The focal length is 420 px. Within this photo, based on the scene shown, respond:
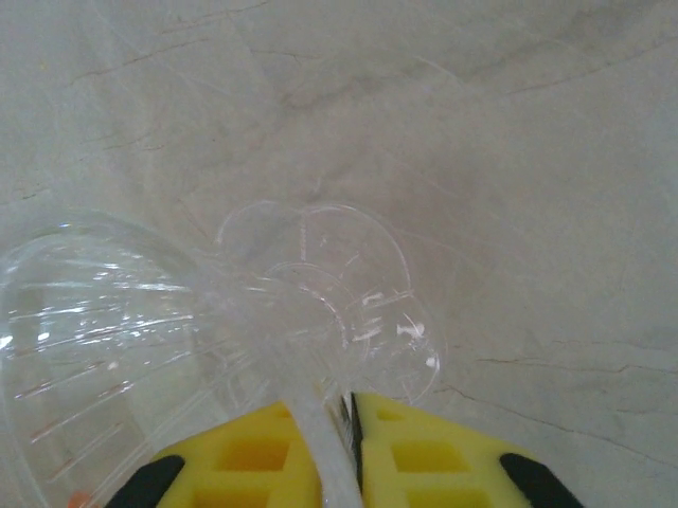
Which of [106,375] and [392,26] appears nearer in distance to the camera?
[392,26]

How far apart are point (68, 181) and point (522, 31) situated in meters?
0.197

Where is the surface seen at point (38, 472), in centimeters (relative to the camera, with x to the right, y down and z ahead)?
(-16.1, 11.8, 22.5)

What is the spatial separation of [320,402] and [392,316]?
0.084 metres

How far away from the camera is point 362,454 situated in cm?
6.6

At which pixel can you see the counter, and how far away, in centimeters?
(509, 127), 14.4 centimeters

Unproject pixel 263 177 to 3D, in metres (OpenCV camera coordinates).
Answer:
(-0.028, -0.032, 0.168)

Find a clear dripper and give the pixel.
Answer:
(106,349)

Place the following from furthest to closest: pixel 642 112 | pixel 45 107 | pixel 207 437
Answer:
pixel 45 107 > pixel 642 112 > pixel 207 437

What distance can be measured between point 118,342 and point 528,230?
0.186 meters

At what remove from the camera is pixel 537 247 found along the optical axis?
0.485ft

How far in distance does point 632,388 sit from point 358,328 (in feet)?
0.332

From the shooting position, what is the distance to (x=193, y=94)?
16.9 centimetres

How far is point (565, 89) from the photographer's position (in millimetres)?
138

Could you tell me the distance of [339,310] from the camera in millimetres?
168

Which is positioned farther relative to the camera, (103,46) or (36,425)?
(36,425)

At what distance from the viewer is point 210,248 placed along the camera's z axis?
0.585ft

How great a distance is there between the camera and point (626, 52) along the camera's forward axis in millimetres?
132

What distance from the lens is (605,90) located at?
13.5 cm
